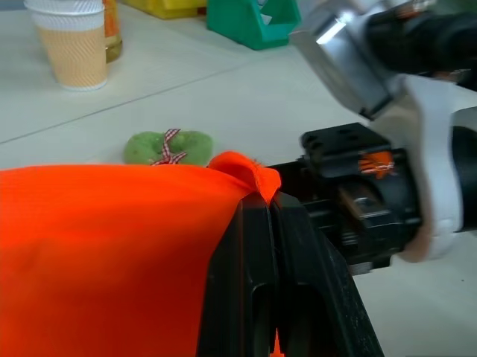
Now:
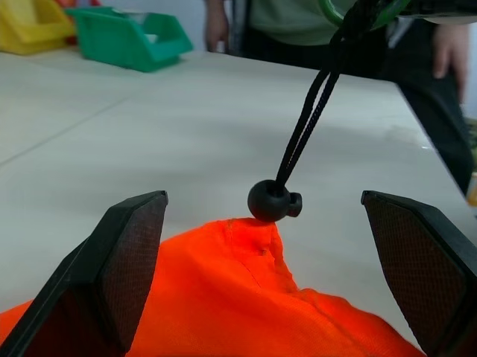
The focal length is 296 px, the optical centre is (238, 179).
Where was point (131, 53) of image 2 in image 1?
[246, 30]
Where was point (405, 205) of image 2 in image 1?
on the gripper
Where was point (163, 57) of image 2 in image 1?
[273, 38]
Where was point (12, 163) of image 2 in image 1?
[130, 104]
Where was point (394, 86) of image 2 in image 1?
out of view
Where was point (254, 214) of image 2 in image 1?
moved
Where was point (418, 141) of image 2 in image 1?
out of view
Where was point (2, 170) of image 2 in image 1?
[123, 107]
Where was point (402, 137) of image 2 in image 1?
out of view
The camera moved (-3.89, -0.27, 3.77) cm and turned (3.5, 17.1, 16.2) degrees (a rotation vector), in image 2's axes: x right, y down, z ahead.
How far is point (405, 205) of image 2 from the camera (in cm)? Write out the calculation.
Same point in image 1: it moves with the camera, so can't triangulate
Depth by eye ≈ 7.9 cm
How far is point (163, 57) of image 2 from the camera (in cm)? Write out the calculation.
Same point in image 1: (273, 38)
Lens distortion: small
With the camera's turn undone = (273, 38) rotated by (-3.5, -17.1, -16.2) degrees = (147, 64)
Disparity in x = 147 - 163 = -16 px
Pixels from centre = 147 - 238 = -91 px
Depth = (focal length * move right - pixels from centre * move ahead) / disparity = (296 * (-3.89) - (-91) * 3.77) / (-16) = (-1151.44 - (-343.07)) / (-16) = -808.37 / (-16) = 50.5 cm
